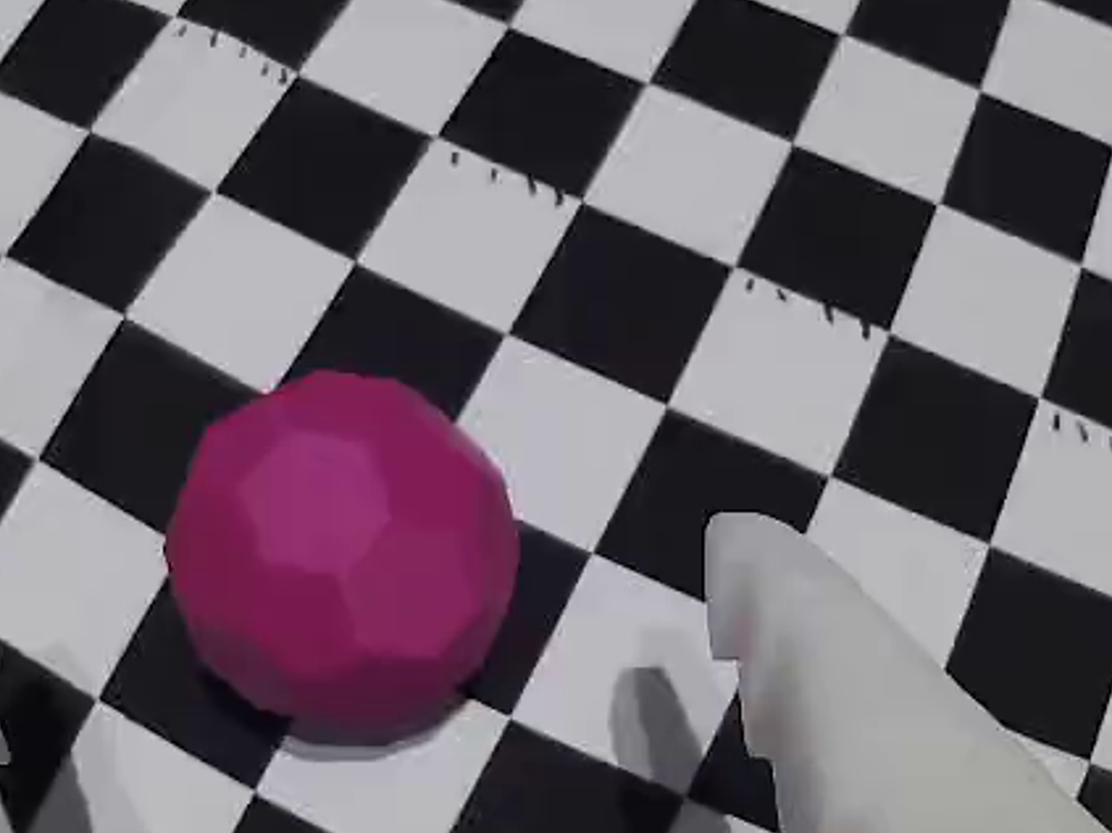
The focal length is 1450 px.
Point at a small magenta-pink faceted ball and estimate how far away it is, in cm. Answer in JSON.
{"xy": [343, 545], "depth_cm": 12.0}
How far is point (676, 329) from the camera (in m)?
0.167
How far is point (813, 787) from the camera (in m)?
0.085
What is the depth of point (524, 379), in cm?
16.3
